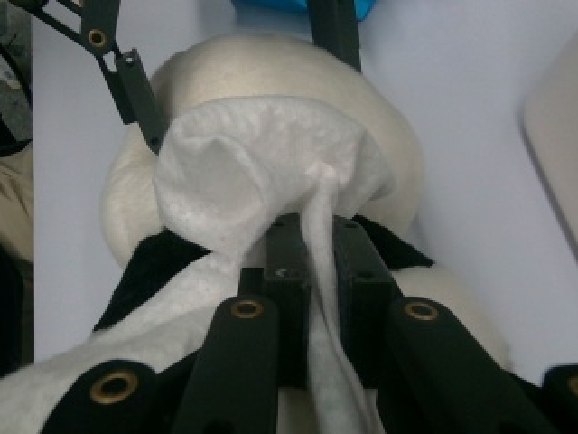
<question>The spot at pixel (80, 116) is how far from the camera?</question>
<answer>around 26.3 cm</answer>
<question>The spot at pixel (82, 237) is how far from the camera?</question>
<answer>around 23.1 cm</answer>
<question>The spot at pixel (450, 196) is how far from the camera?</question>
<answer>around 24.6 cm</answer>
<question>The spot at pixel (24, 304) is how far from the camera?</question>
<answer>around 32.8 cm</answer>
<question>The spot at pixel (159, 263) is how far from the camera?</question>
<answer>around 11.5 cm</answer>
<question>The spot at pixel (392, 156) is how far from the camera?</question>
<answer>around 14.8 cm</answer>
